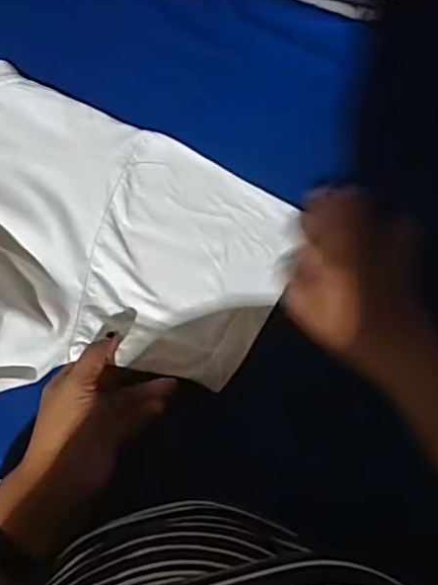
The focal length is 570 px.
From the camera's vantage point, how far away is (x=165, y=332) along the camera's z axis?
1.601 ft

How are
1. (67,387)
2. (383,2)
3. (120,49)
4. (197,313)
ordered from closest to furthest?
1. (67,387)
2. (197,313)
3. (383,2)
4. (120,49)

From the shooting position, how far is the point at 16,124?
1.697 feet

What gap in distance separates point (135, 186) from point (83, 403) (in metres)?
0.208

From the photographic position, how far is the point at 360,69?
0.568 m

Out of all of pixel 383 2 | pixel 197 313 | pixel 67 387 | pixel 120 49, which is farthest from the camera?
pixel 120 49

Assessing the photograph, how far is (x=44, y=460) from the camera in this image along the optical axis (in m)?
0.389

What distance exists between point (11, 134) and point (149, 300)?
0.680 ft

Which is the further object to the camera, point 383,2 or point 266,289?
point 383,2

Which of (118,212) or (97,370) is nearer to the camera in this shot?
(97,370)

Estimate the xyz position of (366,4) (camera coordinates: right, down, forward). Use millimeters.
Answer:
(141, -278, 550)

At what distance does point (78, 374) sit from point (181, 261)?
142 millimetres

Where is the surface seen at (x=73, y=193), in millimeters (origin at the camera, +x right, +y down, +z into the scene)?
(-134, -92, 509)

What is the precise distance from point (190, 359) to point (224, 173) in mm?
173

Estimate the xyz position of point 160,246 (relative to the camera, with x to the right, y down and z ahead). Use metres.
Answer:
(-0.054, -0.042, 0.512)

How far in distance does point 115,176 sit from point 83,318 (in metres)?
0.136

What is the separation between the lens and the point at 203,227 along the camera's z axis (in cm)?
51.7

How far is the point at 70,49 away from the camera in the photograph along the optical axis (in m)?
0.598

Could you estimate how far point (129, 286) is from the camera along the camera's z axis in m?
0.500

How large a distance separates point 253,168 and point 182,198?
14.8 cm

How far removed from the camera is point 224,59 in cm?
60.6

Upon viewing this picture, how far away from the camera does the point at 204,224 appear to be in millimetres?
517

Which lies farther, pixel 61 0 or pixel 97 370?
pixel 61 0
